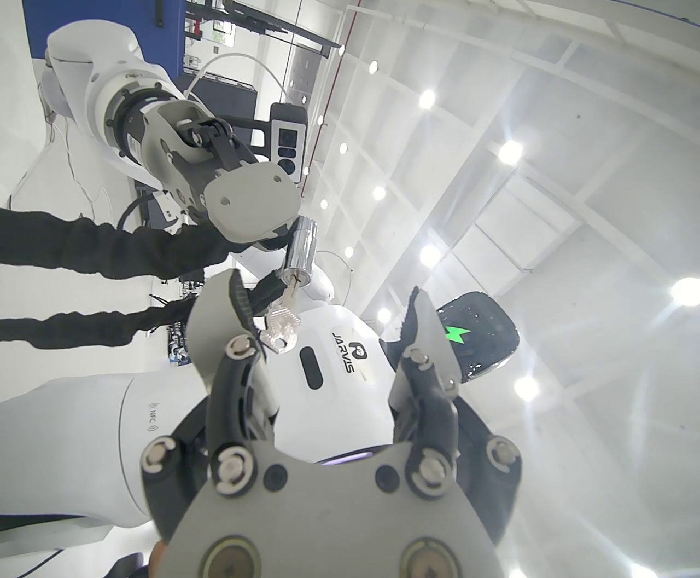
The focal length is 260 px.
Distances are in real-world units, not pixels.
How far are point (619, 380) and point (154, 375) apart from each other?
12.163 feet

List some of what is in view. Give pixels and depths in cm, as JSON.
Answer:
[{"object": "key", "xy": [279, 329], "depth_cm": 12.5}, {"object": "lock", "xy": [298, 249], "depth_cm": 16.1}]

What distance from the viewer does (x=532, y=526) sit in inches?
124.39

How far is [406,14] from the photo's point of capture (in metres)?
4.149

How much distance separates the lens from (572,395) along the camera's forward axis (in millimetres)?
2747

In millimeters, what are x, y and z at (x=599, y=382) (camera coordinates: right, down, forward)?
(2727, 913, 2505)

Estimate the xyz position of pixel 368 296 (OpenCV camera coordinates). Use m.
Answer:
(0.789, 0.071, 6.065)

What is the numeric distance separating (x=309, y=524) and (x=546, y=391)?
4036mm

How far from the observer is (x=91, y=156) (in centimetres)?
218.4

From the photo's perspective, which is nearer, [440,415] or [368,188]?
[440,415]

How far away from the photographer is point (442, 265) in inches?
174.87

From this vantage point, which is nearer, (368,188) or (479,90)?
(479,90)

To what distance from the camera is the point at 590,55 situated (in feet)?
7.678

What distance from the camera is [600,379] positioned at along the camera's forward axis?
249.7cm

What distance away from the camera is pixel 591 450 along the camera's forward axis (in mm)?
2569

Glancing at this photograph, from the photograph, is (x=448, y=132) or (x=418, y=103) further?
(x=418, y=103)

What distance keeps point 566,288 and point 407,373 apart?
12.142 ft

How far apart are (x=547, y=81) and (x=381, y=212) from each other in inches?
121.98
